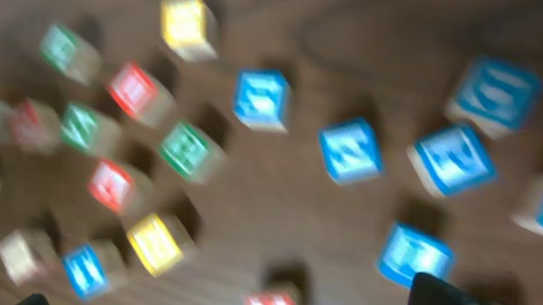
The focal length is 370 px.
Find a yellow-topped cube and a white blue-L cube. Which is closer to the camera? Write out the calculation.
Yellow-topped cube: at (188, 20), depth ≈ 26.7 cm
White blue-L cube: at (351, 153), depth ≈ 22.5 cm
Compare the depths: 22.5 < 26.7
Closer to the camera: white blue-L cube
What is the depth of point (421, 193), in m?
0.237
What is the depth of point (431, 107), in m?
0.239
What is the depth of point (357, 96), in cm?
25.4
